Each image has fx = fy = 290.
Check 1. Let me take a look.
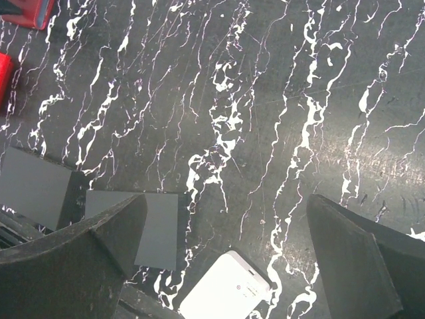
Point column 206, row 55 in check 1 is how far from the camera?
Roughly 41.1 centimeters
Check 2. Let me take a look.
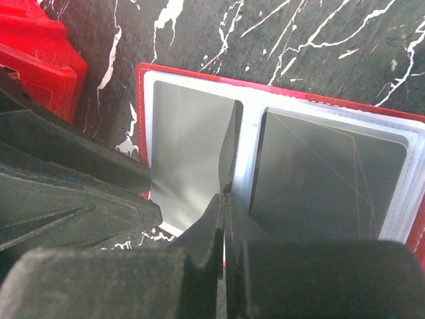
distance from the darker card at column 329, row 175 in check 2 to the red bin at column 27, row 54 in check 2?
Roughly 17.7 centimeters
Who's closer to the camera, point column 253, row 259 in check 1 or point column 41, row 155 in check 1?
Point column 253, row 259 in check 1
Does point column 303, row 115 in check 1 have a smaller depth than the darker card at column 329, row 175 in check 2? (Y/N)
N
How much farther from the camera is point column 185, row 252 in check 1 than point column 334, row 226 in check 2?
29.3 centimeters
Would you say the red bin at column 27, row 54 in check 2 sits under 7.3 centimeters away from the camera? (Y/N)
N
